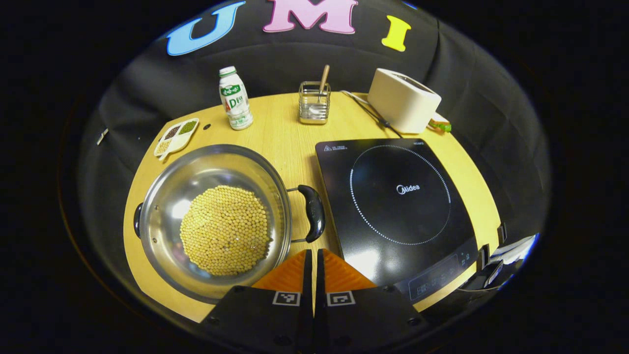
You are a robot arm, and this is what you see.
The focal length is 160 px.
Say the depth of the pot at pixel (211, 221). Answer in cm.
21.6
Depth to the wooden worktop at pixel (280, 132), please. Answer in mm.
368
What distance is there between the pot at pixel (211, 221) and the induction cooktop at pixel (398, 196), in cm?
29.7
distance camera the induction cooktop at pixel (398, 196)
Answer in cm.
19.9
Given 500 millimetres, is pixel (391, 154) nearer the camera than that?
Yes
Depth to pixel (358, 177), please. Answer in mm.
220
